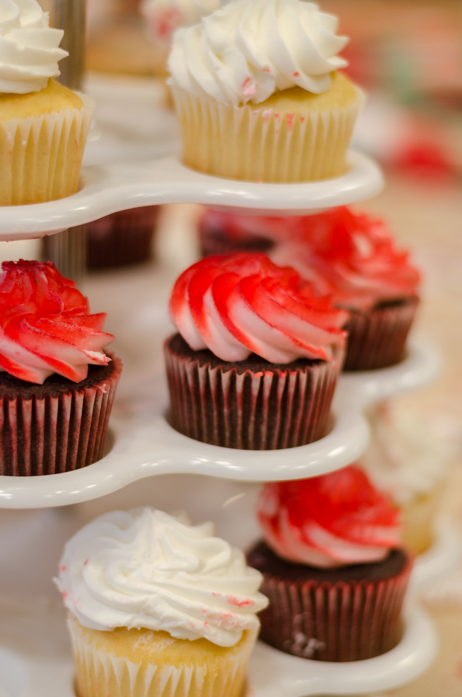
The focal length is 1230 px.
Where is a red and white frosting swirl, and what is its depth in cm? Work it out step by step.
Pixel: (254, 311)
Endpoints: (173, 292), (344, 334)
Span in the image = √((344 - 173)² + (334 - 292)²) = 176 px
Physical span ≈ 6.0 cm
Depth = focal length × physical span / span in the image = 1230 × 6.0 / 176 = 41.9 cm
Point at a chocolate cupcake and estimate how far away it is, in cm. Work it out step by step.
Pixel: (330, 567)
Endpoints: (319, 477), (343, 661)
Span in the image = √((343 - 319)² + (661 - 477)²) = 186 px
Physical span ≈ 7.1 cm
Depth = focal length × physical span / span in the image = 1230 × 7.1 / 186 = 47.0 cm
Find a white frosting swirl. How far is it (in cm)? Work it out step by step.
Pixel: (158, 579)
Endpoints: (62, 557), (265, 599)
Span in the image = √((265 - 62)² + (599 - 557)²) = 207 px
Physical span ≈ 6.9 cm
Depth = focal length × physical span / span in the image = 1230 × 6.9 / 207 = 41.0 cm
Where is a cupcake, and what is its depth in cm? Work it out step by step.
Pixel: (251, 355)
Endpoints: (226, 255), (275, 448)
Span in the image = √((275 - 226)² + (448 - 255)²) = 199 px
Physical span ≈ 6.8 cm
Depth = focal length × physical span / span in the image = 1230 × 6.8 / 199 = 42.0 cm
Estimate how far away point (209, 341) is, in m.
0.41
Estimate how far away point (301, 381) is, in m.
0.42
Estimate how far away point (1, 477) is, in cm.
39.4
